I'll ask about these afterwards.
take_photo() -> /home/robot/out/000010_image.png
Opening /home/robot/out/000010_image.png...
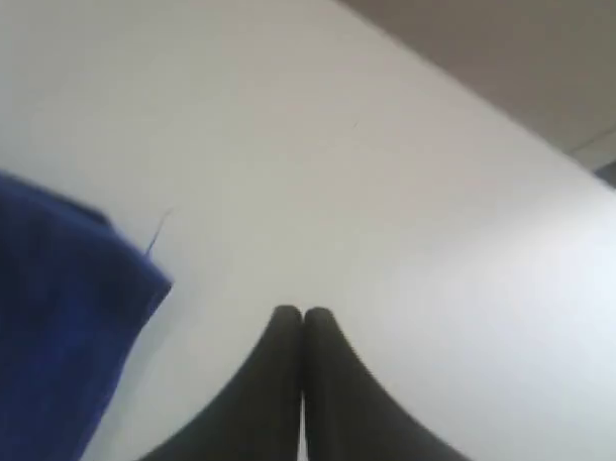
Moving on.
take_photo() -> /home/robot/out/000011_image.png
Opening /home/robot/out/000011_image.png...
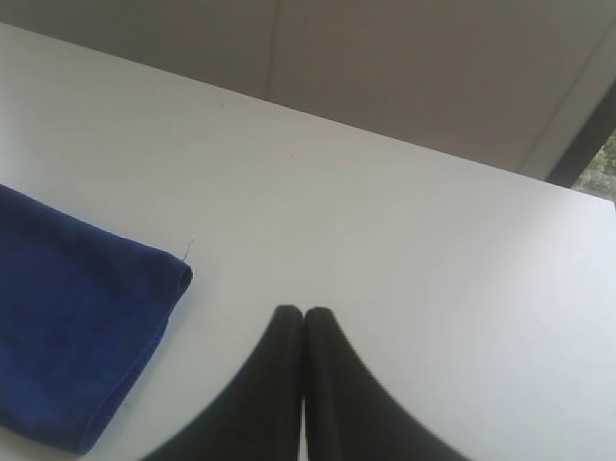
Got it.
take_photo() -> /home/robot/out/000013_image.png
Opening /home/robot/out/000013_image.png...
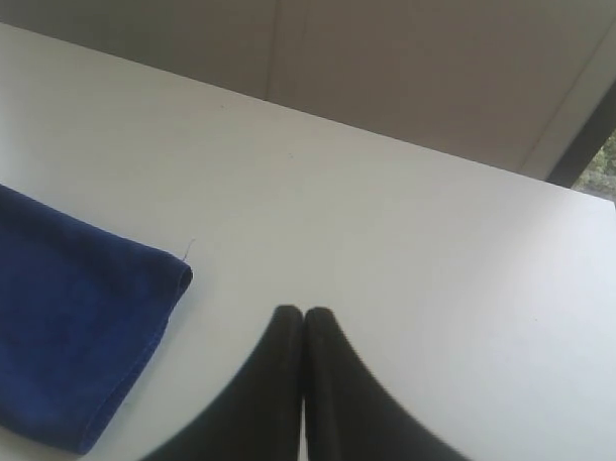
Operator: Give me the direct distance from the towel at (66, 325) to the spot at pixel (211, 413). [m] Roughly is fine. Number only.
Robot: 0.38
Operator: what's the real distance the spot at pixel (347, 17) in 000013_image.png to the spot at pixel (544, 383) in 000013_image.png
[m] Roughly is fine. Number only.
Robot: 0.69
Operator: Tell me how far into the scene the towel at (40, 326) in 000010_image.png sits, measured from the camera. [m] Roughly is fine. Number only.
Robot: 0.22
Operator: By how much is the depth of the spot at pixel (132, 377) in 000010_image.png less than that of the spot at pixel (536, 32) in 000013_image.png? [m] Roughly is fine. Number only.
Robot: 0.66
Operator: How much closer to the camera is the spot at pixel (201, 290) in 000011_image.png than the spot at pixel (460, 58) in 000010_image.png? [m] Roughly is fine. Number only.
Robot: 0.27
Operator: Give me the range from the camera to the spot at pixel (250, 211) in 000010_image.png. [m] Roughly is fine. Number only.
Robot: 0.29
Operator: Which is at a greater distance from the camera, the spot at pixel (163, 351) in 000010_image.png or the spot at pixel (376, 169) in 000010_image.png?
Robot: spot at pixel (376, 169) in 000010_image.png
